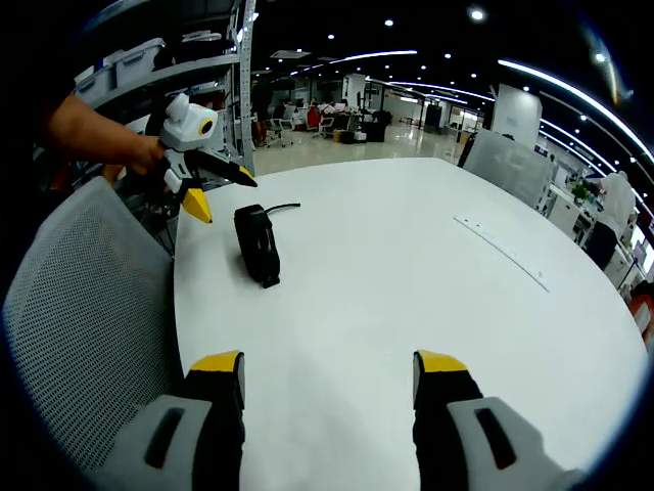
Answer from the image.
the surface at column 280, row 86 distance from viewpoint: 439.2 centimetres.
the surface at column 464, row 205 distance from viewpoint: 52.5 centimetres.
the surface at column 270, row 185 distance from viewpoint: 54.9 centimetres.
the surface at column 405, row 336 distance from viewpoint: 22.7 centimetres.
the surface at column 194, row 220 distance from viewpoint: 41.1 centimetres.
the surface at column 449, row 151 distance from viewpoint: 383.8 centimetres.
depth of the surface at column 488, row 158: 81.8 centimetres.
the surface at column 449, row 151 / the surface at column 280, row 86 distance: 452.0 centimetres.
